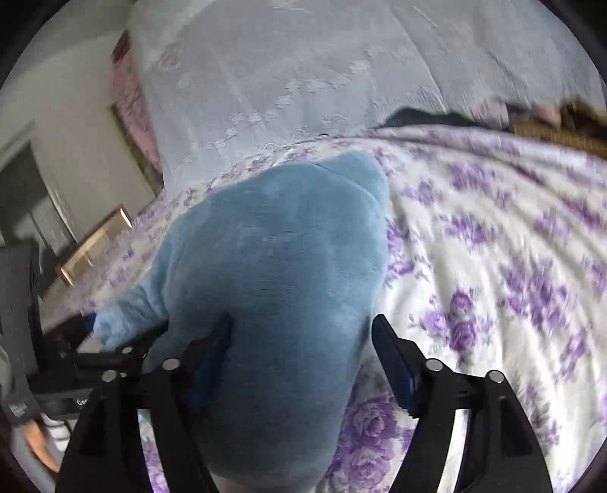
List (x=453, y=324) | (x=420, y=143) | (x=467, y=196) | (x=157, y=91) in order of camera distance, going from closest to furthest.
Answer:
(x=453, y=324), (x=467, y=196), (x=420, y=143), (x=157, y=91)

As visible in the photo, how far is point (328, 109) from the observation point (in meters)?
0.51

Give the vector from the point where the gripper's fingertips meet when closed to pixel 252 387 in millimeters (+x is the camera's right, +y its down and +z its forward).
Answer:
(-24, 18, -43)

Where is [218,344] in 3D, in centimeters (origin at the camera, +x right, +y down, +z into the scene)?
(-3.7, 3.7, 8.9)

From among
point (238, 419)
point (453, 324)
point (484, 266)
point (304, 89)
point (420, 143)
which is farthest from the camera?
point (304, 89)

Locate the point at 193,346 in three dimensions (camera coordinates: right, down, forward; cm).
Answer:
(-4.5, 3.6, 8.2)

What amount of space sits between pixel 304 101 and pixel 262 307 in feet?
1.97

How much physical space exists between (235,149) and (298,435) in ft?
2.61

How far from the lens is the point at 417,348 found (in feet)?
0.27

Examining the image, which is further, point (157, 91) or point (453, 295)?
point (157, 91)

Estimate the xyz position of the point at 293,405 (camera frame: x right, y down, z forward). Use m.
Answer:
(-0.005, 0.062, 0.083)

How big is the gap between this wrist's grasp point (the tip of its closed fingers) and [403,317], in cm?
7.3

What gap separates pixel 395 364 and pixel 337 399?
0.03 m

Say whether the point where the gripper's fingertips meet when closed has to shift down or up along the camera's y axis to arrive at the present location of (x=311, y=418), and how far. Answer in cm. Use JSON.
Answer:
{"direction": "down", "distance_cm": 3.2}

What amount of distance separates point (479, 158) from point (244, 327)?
0.35 metres

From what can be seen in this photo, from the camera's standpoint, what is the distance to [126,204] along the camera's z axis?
3.944 ft

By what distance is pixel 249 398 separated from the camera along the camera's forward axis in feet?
0.27

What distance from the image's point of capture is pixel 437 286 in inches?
6.43

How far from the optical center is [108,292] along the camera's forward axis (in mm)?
407

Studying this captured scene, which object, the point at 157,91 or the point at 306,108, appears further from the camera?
the point at 157,91

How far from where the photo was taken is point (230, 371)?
91 mm

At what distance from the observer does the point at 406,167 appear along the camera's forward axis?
0.31 m

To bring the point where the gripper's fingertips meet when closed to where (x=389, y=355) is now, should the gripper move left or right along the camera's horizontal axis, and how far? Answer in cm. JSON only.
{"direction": "right", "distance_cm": 3.5}

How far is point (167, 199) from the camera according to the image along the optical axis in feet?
2.70

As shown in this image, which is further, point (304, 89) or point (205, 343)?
point (304, 89)

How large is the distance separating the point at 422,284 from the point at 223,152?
0.76 meters

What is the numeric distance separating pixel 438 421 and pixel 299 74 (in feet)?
2.19
